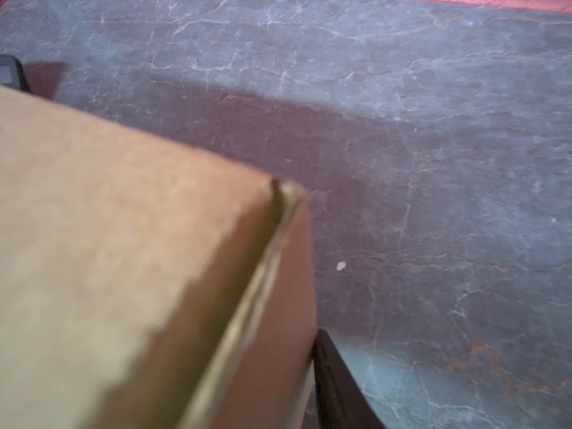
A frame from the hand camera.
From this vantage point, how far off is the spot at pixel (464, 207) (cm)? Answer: Depth: 19.0 cm.
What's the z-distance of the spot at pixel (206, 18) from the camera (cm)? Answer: Roughly 30.0 cm.
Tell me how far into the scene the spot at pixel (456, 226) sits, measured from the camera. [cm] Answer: It's about 18.6 cm away.
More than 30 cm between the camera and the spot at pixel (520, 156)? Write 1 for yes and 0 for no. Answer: 0
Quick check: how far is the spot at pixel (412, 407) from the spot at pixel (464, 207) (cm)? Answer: Around 13.5 cm, point to point.
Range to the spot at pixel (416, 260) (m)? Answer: I'd estimate 0.182 m.
